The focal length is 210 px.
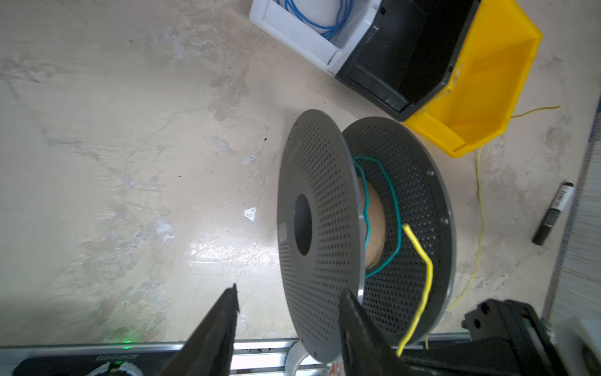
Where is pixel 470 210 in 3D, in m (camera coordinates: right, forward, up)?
(0.350, 0.403, -0.052)

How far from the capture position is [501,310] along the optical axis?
0.150 meters

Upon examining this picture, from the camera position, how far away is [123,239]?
0.256 metres

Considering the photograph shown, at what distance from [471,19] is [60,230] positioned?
543 mm

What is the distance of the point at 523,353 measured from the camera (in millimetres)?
134

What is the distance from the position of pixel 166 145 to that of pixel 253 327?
26.8 centimetres

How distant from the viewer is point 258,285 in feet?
1.007

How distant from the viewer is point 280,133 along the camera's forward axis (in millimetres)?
291

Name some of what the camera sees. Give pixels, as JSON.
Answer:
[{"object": "grey perforated spool", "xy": [318, 228]}, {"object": "blue cable", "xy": [332, 31]}]

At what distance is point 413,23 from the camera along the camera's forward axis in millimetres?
324

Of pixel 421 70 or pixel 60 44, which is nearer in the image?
pixel 60 44

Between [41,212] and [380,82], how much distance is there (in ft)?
1.391

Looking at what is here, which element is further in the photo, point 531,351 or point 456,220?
point 456,220

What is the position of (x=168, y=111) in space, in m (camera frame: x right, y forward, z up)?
(-0.145, 0.254, 0.079)

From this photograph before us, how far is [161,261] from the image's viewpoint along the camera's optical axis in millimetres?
269

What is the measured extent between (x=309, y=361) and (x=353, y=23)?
0.463m

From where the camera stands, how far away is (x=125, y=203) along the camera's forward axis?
252mm

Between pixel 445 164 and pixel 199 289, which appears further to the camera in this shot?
pixel 445 164
